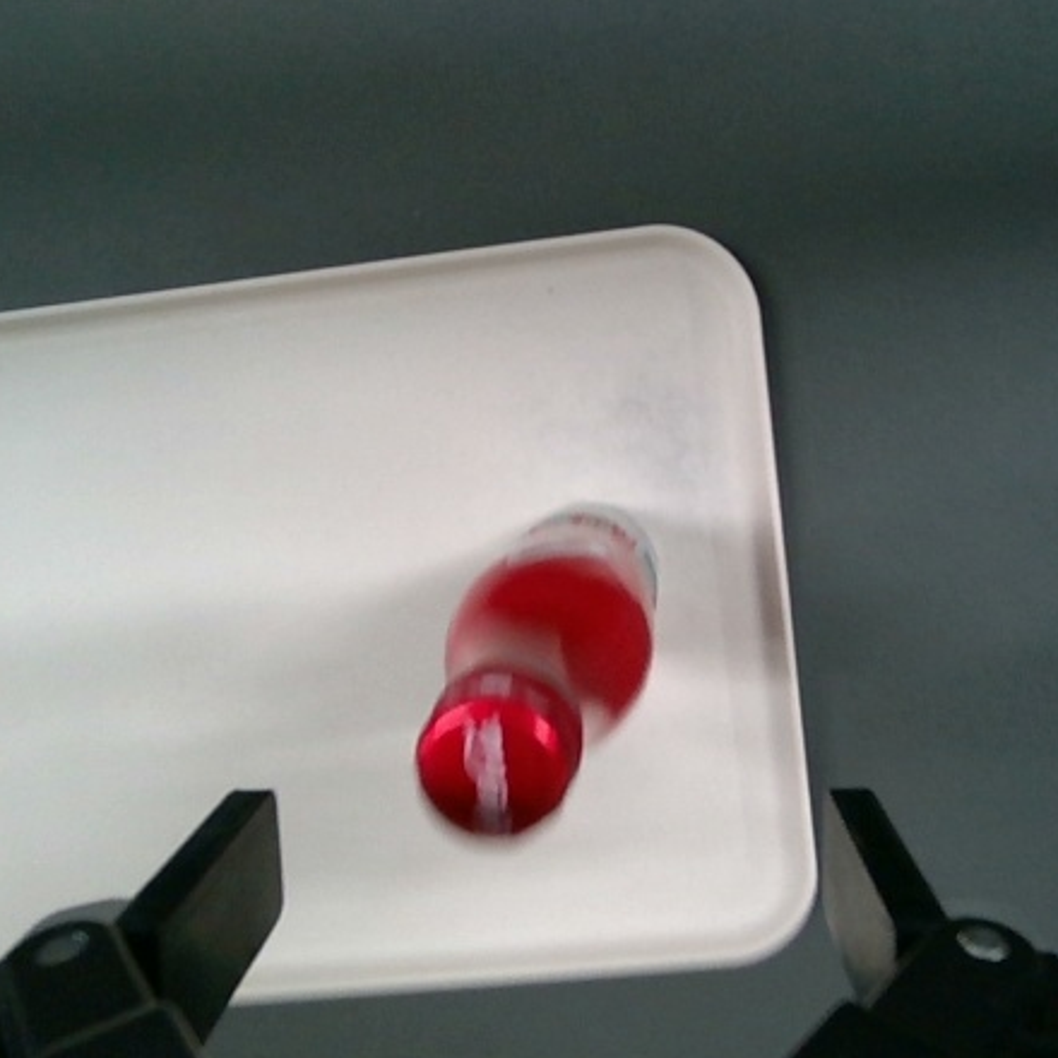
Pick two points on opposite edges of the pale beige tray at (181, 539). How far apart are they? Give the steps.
Physical size ~ 27.4 cm
Edges: (257, 281), (332, 996)
Size in the image = sqrt((332 - 257)**2 + (996 - 281)**2) = 719 px
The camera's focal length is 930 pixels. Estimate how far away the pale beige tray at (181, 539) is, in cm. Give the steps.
Distance from the camera = focal length * physical size / size in the image = 930 * 27.4 / 719 = 35.4 cm
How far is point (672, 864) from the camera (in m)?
0.345
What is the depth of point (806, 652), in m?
0.337
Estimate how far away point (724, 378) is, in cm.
32.9
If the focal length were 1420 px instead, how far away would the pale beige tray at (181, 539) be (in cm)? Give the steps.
Distance from the camera = focal length * physical size / size in the image = 1420 * 27.4 / 719 = 54.1 cm
